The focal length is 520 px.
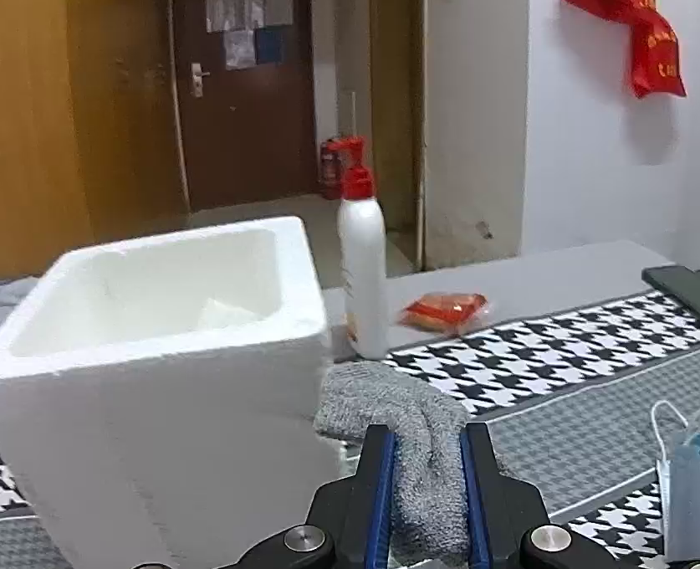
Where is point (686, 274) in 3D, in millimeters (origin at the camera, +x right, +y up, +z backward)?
(431, 17, -563)

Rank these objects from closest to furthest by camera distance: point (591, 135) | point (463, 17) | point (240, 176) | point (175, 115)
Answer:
point (591, 135) → point (463, 17) → point (175, 115) → point (240, 176)

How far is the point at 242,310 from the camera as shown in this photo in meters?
0.360

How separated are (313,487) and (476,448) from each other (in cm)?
15.6

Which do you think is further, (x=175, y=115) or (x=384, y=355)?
(x=175, y=115)

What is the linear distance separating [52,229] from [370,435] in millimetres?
1490

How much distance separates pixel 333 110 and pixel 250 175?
808 mm

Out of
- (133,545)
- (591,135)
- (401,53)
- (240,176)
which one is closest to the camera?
(133,545)

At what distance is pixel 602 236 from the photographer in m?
1.615

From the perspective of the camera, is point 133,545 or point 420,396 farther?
point 133,545

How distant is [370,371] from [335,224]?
321.0 cm

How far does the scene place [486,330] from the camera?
20.02 inches

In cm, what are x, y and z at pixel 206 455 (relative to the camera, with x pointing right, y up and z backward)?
(-6.8, -7.7, -22.1)

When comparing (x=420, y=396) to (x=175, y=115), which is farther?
(x=175, y=115)

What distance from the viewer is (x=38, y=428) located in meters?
0.200

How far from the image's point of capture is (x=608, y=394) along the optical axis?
39.1 cm

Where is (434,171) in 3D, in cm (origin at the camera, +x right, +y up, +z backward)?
(35.6, 48.6, -216.4)

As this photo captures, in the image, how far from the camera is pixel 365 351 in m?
0.478

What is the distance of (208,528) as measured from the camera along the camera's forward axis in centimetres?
24.0

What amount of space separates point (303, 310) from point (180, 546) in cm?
14.9

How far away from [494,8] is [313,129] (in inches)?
100.83

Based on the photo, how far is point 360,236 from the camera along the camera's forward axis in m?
0.436

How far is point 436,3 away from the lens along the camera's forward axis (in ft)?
6.078
